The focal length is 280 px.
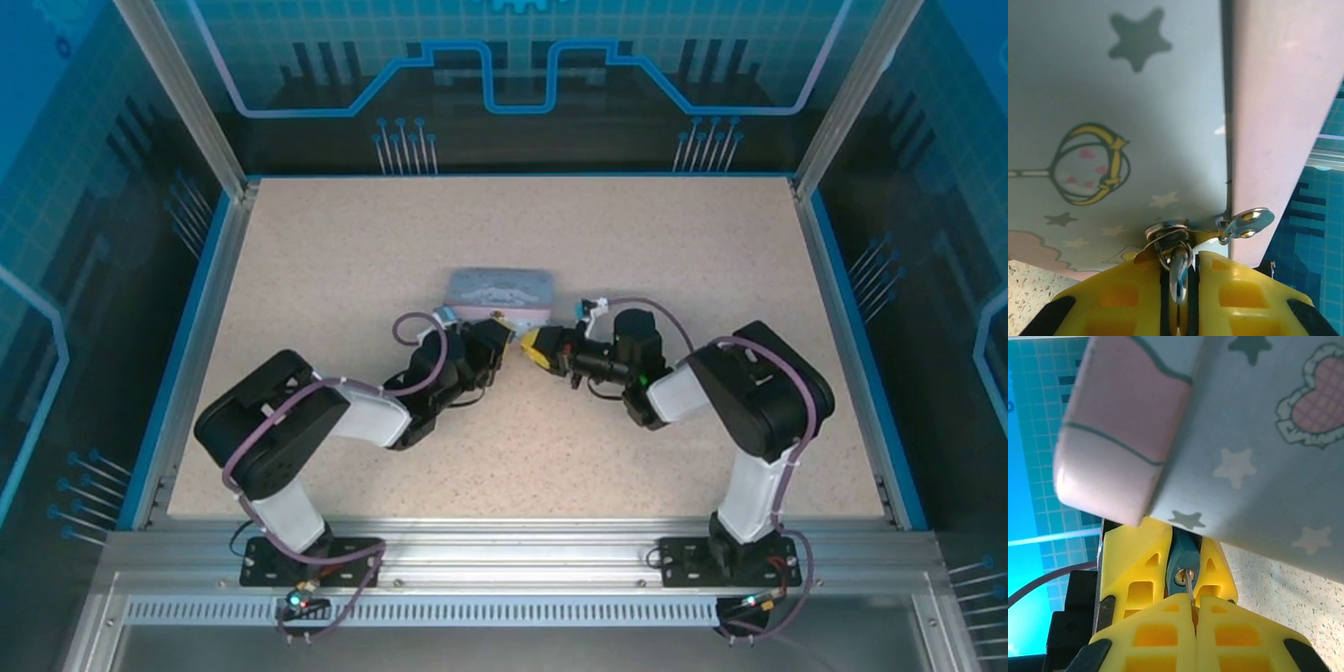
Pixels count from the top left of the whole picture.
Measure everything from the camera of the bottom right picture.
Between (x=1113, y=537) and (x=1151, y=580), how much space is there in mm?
29

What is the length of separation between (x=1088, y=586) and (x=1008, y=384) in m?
0.699

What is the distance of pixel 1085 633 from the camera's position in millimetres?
148

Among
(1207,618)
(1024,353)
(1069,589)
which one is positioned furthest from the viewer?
(1024,353)

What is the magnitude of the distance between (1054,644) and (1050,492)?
61.4cm

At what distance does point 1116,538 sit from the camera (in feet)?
0.403

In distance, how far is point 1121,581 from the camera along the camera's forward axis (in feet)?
0.348

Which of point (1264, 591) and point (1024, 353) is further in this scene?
point (1024, 353)

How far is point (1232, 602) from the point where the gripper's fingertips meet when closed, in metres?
0.033

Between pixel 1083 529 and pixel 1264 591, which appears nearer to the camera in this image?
pixel 1264 591

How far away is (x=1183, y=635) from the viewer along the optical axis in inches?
2.58

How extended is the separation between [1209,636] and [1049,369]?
0.776 metres

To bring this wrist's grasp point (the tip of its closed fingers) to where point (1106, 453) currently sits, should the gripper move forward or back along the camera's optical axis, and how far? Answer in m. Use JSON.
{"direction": "back", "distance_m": 0.044}

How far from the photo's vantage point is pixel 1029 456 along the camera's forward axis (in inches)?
27.02

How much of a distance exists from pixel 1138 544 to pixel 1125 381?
0.078 metres

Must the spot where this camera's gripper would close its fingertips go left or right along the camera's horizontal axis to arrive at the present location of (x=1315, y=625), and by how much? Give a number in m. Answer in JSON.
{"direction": "right", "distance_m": 0.097}

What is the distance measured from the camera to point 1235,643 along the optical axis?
2.81 inches

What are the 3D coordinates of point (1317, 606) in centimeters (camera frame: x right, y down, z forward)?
(10.3, 7.4, 19.0)

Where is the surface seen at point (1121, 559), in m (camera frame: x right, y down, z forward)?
(-0.022, 0.022, 0.112)

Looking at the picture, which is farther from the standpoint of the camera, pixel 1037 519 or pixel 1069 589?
pixel 1037 519

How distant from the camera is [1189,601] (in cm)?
8.4

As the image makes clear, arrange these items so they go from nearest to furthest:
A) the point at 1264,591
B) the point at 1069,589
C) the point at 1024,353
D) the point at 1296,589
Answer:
the point at 1069,589, the point at 1296,589, the point at 1264,591, the point at 1024,353

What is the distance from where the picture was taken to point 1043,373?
677mm

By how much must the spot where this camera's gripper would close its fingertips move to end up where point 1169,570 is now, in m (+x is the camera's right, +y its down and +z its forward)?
(-0.010, -0.010, 0.015)

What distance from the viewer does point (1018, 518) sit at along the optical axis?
69.2 cm

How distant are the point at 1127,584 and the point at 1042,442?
0.682 m

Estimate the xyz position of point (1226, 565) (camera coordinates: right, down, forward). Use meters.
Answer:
(0.022, 0.026, 0.115)
